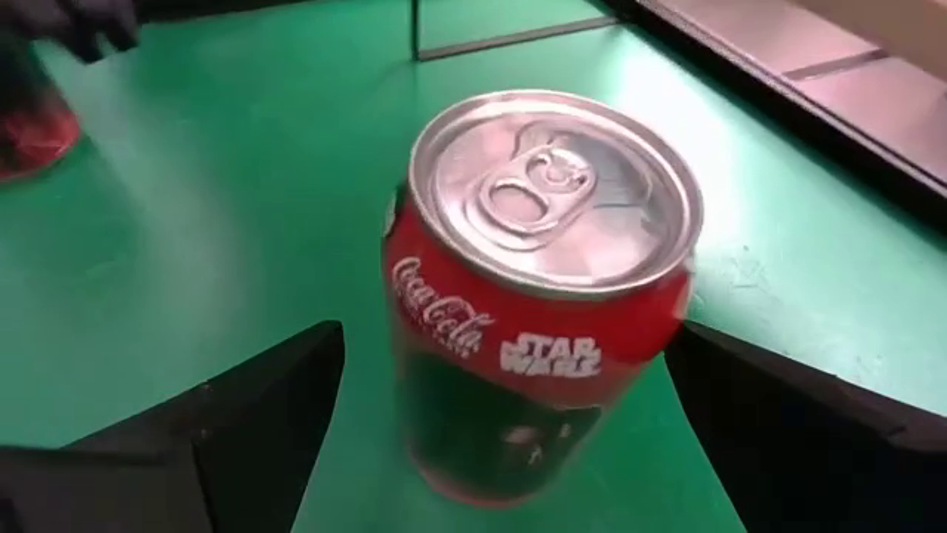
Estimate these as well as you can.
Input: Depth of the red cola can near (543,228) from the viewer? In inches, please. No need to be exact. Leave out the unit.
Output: 3
